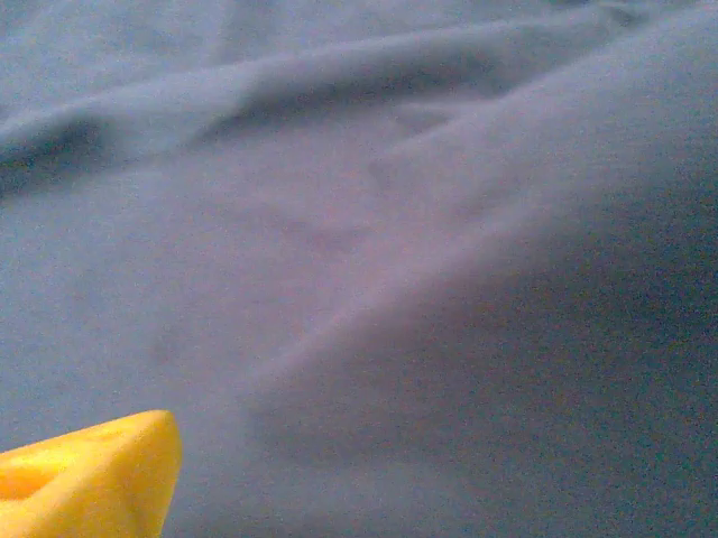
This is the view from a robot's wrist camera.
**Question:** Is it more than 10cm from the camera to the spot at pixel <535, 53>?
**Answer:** yes

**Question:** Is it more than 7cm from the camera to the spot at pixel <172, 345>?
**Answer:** yes

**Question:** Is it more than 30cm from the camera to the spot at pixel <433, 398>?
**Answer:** no

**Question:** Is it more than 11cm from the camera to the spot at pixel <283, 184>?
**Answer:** yes

